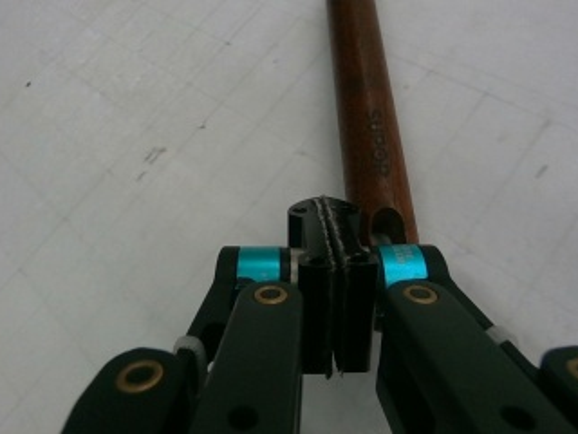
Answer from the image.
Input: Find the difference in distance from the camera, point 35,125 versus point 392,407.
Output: Approximately 3.9 inches.
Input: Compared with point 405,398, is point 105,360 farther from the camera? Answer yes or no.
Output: Yes.
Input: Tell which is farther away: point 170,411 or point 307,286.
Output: Point 307,286.
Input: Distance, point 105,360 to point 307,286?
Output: Approximately 3.3 inches.
